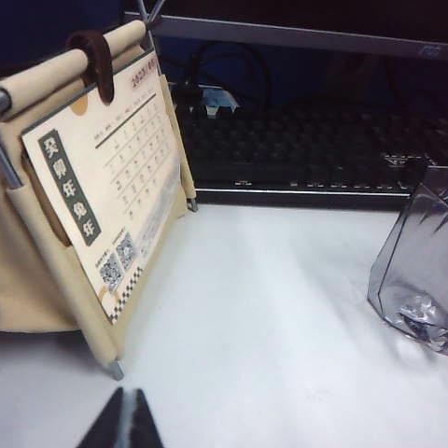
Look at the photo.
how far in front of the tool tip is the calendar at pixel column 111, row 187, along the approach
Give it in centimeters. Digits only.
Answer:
16.1
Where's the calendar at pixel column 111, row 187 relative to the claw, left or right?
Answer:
left
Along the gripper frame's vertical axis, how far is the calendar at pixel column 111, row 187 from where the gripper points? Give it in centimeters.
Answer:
down 2.1
